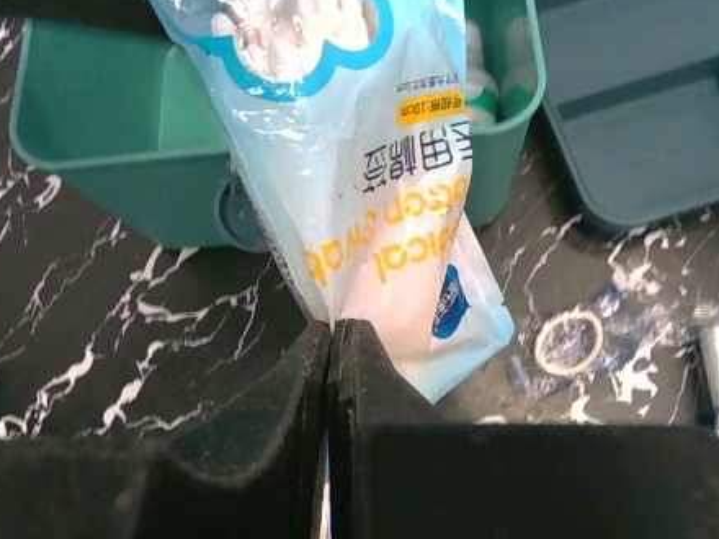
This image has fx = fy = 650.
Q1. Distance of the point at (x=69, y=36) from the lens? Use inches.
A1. 12.0 inches

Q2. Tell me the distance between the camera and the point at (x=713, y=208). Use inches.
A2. 13.5 inches

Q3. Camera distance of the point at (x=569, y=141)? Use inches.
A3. 14.1 inches

